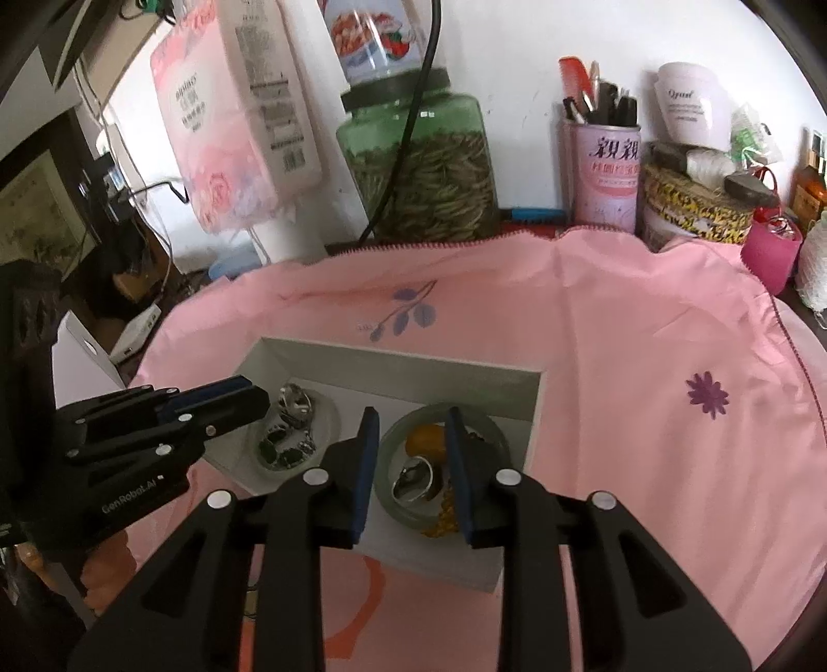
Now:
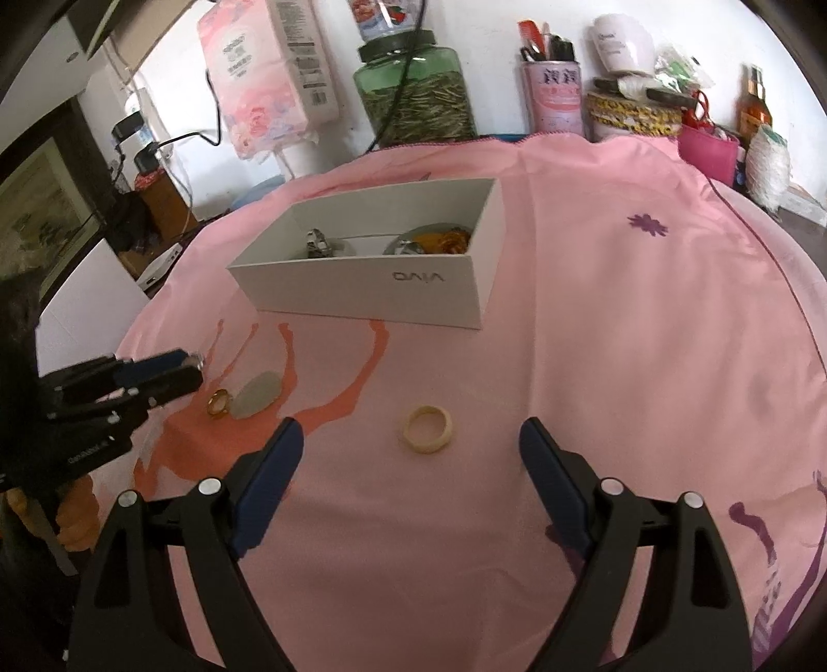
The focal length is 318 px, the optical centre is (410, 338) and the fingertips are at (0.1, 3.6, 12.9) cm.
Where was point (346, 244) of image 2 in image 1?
[330, 403]
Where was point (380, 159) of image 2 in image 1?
[375, 265]
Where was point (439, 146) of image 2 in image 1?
[451, 247]
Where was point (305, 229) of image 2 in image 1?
[279, 368]
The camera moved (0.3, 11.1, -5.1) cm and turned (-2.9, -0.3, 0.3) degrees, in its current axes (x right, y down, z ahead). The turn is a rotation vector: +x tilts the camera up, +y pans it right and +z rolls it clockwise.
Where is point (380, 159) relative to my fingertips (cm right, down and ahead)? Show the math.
In image 1: (375, 265)
Lens distortion: too large to triangulate
Depth by eye ~ 28.1 cm
Right of the camera ~ -3.0 cm
Down from the camera ~ -17.9 cm
From the fingertips = (right, down, depth) - fingertips = (-3.0, -17.9, 28.1) - (0.1, 3.6, 12.9) = (-3.1, -21.5, 15.2) cm
Between the fingers? no
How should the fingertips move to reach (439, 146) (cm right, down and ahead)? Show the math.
In image 1: (451, 247)
Lens distortion: too large to triangulate
Depth by eye ~ 26.9 cm
Right of the camera ~ 2.8 cm
Down from the camera ~ -18.9 cm
From the fingertips = (right, down, depth) - fingertips = (2.8, -18.9, 26.9) - (0.1, 3.6, 12.9) = (2.7, -22.5, 14.0) cm
Between the fingers? no
